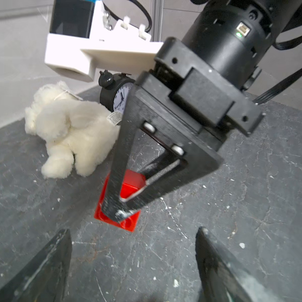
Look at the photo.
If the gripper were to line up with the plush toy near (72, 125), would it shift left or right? left
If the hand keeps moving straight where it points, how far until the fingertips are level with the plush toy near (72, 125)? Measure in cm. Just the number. 20.6
